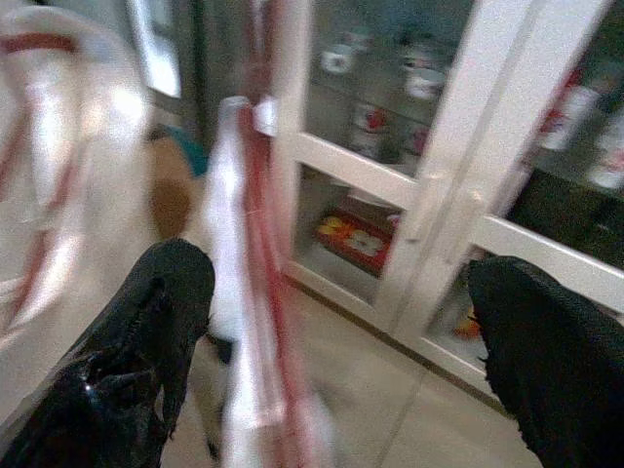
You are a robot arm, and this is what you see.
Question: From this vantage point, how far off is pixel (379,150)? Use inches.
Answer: 31.7in

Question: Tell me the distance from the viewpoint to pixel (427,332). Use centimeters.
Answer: 89.6cm

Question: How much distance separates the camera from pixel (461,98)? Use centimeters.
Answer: 54.7cm

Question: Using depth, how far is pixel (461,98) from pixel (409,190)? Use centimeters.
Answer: 18.2cm

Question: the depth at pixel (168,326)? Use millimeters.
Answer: 74mm

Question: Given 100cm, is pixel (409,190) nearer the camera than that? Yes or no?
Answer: yes

